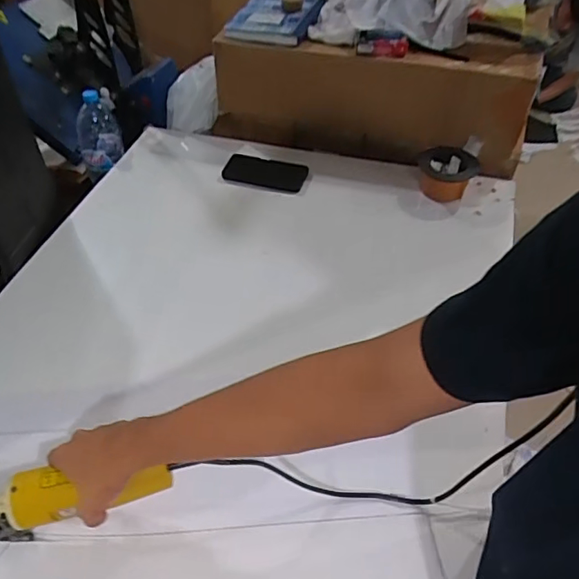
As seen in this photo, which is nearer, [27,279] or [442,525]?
[442,525]

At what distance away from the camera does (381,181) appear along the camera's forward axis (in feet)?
3.407

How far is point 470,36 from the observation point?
0.996 metres

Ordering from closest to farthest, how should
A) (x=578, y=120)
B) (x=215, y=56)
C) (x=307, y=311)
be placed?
(x=307, y=311) < (x=215, y=56) < (x=578, y=120)

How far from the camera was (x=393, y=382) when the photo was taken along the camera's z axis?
0.401 meters

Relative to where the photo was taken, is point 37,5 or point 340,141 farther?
point 37,5

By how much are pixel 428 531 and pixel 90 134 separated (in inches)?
40.19

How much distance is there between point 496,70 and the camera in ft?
3.226

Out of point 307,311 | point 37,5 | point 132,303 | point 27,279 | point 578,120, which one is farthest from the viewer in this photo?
point 578,120

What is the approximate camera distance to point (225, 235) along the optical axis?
104.0 cm

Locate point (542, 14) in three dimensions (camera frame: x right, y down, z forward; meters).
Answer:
(0.476, -0.518, 1.072)

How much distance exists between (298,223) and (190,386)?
40.8cm

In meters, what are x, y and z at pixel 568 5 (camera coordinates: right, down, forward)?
(1.142, -1.165, 2.344)

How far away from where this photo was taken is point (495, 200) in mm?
1010

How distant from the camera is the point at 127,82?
120.8 centimetres

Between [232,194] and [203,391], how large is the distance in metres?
0.472

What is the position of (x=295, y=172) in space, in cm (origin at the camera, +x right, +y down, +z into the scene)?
(0.9, -23.0, 105.9)

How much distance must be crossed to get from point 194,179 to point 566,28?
6.656 ft

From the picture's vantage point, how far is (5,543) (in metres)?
0.559

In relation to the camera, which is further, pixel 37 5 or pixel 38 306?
pixel 37 5

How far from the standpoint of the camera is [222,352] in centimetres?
76.5

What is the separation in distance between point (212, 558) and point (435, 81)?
870 millimetres

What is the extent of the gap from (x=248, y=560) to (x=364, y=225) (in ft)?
2.002
